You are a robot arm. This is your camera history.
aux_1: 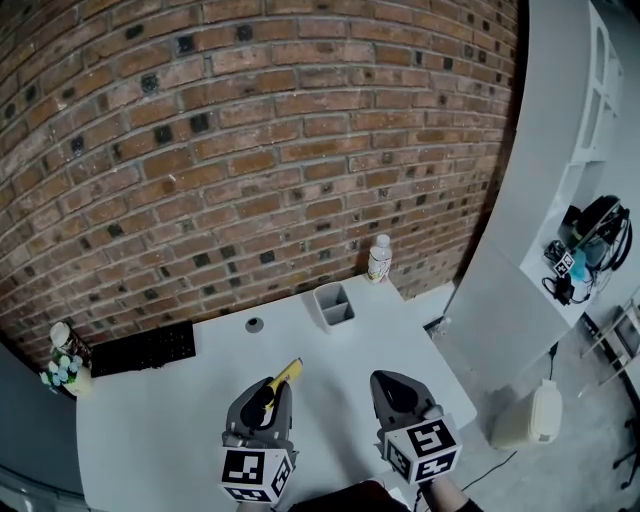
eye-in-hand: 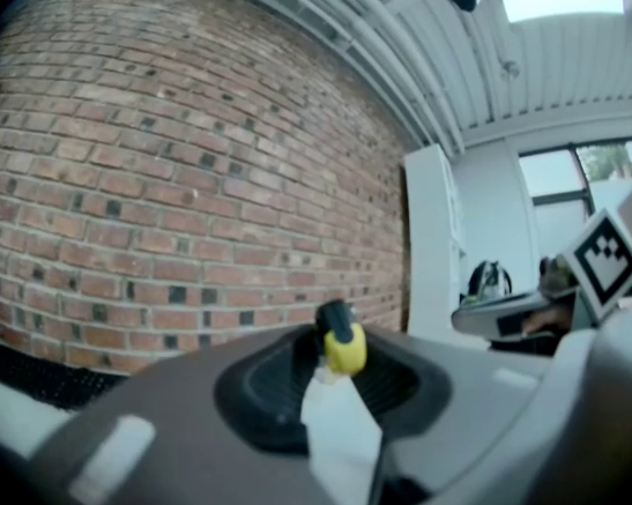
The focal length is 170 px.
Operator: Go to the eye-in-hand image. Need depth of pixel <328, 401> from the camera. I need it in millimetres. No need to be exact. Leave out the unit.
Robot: 335
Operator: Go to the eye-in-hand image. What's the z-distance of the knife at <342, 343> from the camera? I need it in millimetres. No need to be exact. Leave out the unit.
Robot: 74
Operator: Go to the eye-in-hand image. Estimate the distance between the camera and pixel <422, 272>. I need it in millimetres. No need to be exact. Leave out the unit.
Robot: 927
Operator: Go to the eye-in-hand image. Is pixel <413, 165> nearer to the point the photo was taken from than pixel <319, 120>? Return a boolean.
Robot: false
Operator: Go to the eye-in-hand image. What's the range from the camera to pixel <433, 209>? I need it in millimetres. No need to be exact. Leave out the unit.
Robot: 897
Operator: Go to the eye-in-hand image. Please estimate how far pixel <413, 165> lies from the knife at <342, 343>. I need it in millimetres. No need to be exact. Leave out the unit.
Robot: 1314
